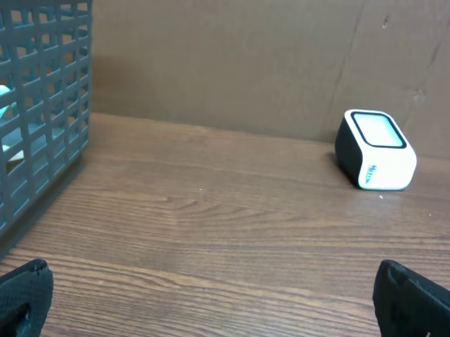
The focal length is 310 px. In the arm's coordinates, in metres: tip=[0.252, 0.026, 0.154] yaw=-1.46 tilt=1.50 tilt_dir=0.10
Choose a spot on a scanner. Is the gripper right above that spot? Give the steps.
Scanner: at (375, 149)
Going straight down, the gripper lands: below the image
Offset right in the image: about 0.261 m
Offset up in the image: about 0.340 m
Image right, in the arm's axes = (cos(yaw), sin(yaw)) = (cos(-1.46), sin(-1.46)) = (0.111, -0.994)
Image up, in the arm's axes = (-sin(yaw), cos(yaw)) = (0.994, 0.111)
Move = offset right * image right + offset up * image up = 0.261 * (0.111, -0.994) + 0.340 * (0.994, 0.111) = (0.367, -0.222) m
Target = tip + move = (0.252, 0.026) + (0.367, -0.222) = (0.619, -0.196) m
Length of the move = sqrt(0.367^2 + (-0.222)^2) = 0.429 m
Lined up (within 0.02 m)? 0.429 >= 0.02, so no
